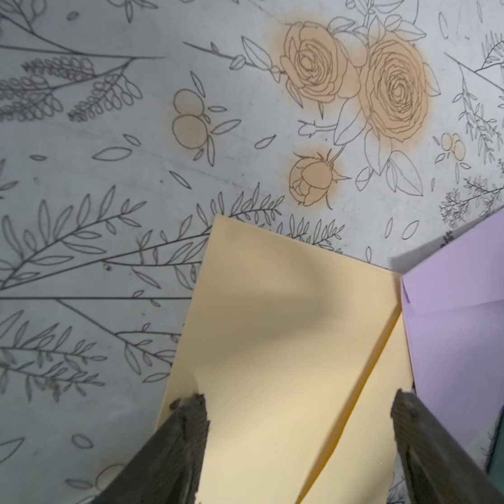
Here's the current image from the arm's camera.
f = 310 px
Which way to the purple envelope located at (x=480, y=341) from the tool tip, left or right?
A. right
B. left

A.

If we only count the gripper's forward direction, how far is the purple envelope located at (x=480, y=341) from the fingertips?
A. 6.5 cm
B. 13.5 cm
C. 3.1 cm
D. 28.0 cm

A.

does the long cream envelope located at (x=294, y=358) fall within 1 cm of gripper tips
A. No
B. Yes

A.

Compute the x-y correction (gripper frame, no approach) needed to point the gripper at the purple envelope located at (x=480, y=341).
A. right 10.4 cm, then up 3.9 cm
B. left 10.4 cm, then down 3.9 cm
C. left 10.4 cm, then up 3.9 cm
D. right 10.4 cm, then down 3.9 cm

D.

